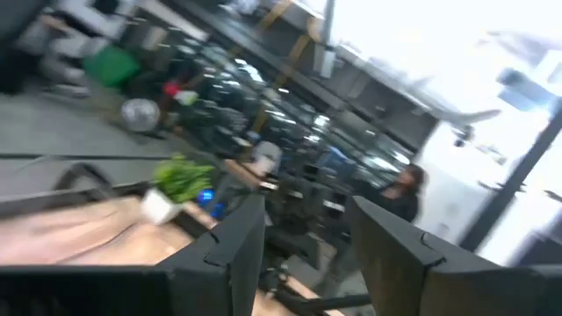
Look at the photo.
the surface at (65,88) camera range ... 3.7 m
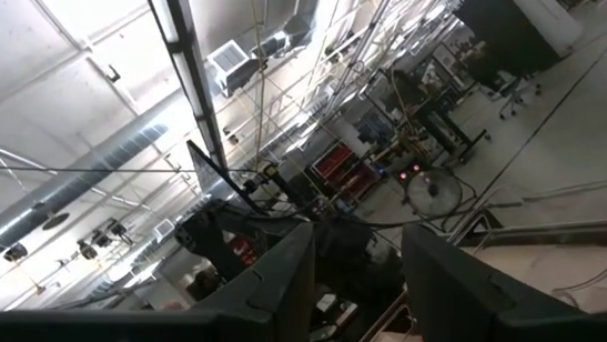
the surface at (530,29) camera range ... 4.3 m
